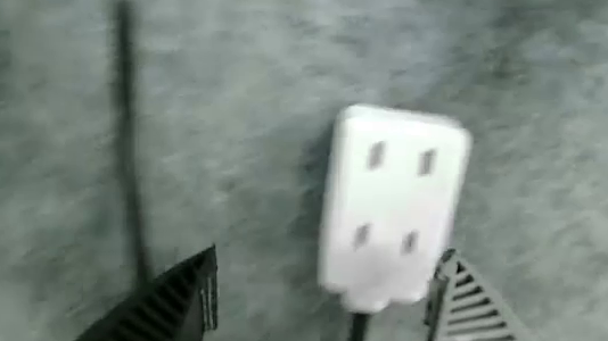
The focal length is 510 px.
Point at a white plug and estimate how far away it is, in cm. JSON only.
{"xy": [397, 160], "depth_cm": 12.3}
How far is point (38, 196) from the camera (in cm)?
15.9
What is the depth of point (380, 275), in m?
0.135
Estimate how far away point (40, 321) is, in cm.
17.5
